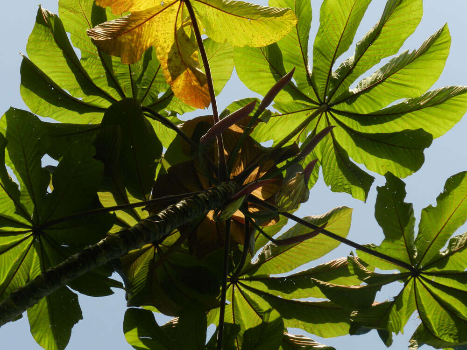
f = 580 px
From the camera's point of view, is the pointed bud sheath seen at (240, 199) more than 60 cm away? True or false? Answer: true
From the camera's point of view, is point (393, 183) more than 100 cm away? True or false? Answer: true
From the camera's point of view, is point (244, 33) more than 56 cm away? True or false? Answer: true
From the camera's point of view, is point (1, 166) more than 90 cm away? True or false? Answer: true
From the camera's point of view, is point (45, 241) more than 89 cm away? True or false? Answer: true
